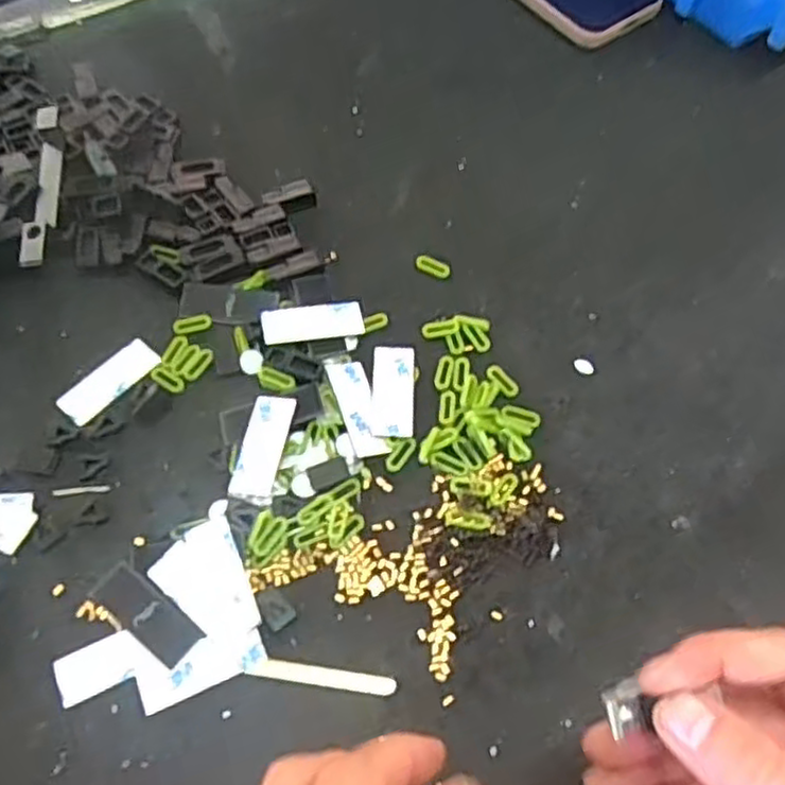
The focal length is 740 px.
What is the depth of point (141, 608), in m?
0.313
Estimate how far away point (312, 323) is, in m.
0.382
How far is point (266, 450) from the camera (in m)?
0.349
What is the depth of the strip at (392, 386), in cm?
36.9
